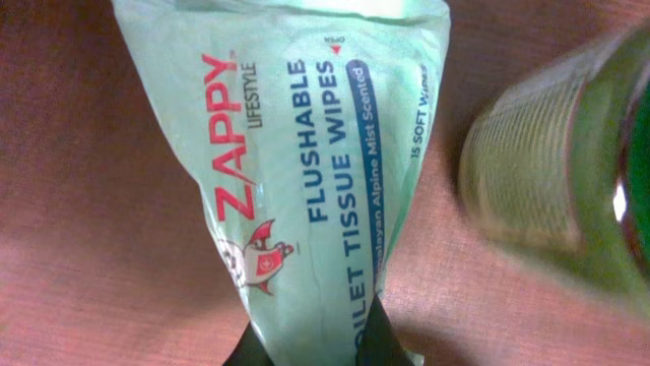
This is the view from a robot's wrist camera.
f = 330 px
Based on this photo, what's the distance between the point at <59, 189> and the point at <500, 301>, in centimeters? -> 15.2 centimeters
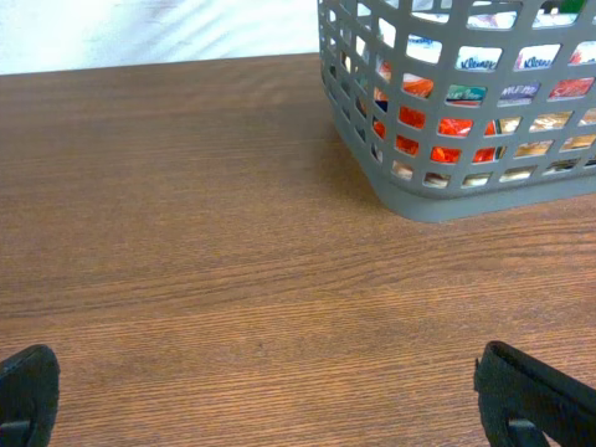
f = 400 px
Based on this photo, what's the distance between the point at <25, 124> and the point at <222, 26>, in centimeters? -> 28.0 centimeters
